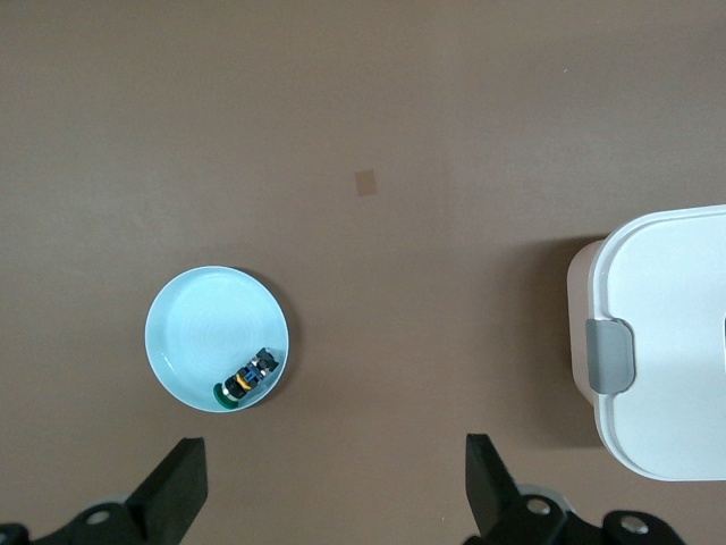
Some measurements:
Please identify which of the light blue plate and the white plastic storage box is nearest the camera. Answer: The white plastic storage box.
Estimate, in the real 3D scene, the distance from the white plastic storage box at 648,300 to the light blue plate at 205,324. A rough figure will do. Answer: 19 inches.
